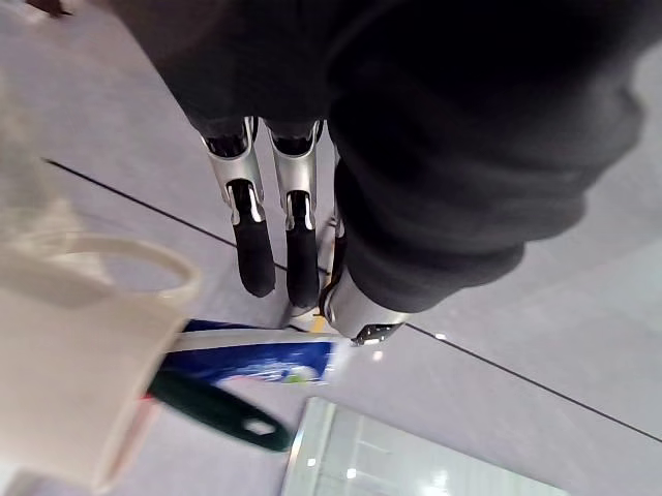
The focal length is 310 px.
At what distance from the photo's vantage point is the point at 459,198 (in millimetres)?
60

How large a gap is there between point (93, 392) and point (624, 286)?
1.03 metres

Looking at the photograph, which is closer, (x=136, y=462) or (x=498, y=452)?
(x=136, y=462)

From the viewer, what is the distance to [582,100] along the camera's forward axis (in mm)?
44

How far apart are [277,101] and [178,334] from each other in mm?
91

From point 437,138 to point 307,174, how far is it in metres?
0.13

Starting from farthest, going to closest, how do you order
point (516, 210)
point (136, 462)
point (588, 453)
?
point (588, 453) > point (136, 462) > point (516, 210)

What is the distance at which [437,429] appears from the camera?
1.759 ft

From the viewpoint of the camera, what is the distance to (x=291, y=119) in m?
0.08

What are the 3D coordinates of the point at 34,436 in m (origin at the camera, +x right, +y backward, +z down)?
(-0.101, -0.103, 0.058)

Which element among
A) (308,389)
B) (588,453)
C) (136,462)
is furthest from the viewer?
(588,453)

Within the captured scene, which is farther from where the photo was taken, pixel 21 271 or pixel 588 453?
pixel 588 453

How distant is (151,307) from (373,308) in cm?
8.4

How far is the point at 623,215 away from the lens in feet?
2.70

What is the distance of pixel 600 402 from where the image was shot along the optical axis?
668 mm

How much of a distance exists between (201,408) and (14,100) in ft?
2.26

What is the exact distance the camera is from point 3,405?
100 millimetres

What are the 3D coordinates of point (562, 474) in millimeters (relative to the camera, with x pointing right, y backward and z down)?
(409, -579, 396)

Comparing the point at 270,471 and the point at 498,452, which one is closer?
the point at 270,471

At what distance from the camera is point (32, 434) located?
102 mm

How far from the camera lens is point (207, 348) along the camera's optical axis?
0.392 ft

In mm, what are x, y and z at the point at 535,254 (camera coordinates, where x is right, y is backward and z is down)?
(450, -727, -11)

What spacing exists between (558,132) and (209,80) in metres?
0.07
